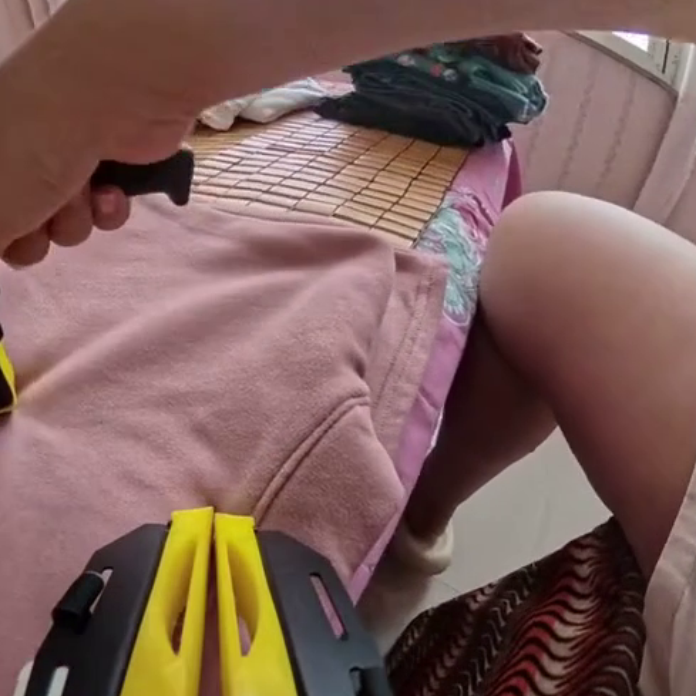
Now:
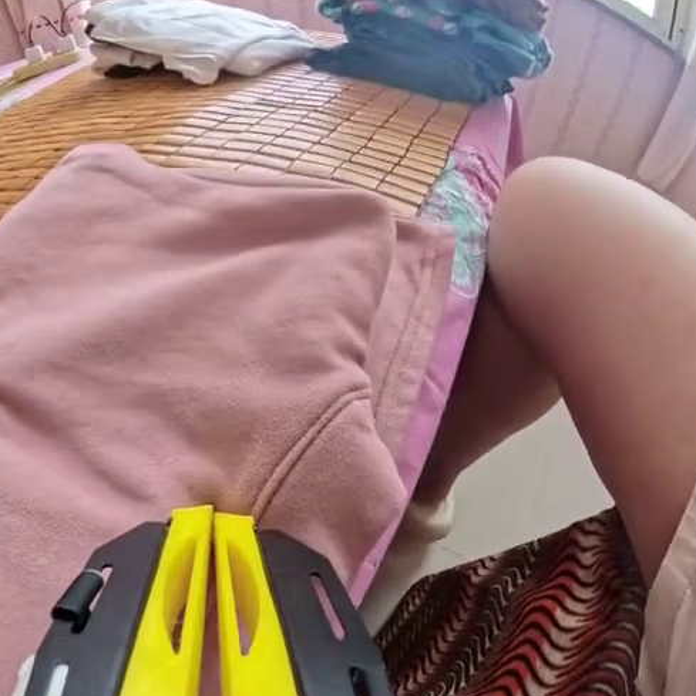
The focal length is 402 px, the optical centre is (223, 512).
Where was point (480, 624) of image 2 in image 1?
[479, 647]
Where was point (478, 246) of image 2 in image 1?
[471, 279]
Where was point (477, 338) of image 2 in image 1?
[470, 365]
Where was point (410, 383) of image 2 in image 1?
[405, 396]
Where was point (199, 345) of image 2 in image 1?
[215, 354]
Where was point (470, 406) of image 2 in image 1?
[464, 441]
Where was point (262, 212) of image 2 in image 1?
[275, 241]
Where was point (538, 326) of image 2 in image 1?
[530, 353]
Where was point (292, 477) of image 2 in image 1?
[299, 471]
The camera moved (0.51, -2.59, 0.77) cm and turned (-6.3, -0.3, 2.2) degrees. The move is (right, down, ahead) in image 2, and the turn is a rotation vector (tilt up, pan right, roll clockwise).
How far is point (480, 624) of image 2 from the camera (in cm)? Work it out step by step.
In image 1: (479, 647)
Lens distortion: too large to triangulate
Depth ≈ 36.0 cm
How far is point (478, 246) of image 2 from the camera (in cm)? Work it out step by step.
In image 1: (471, 279)
Lens distortion: too large to triangulate
Depth ≈ 28.4 cm
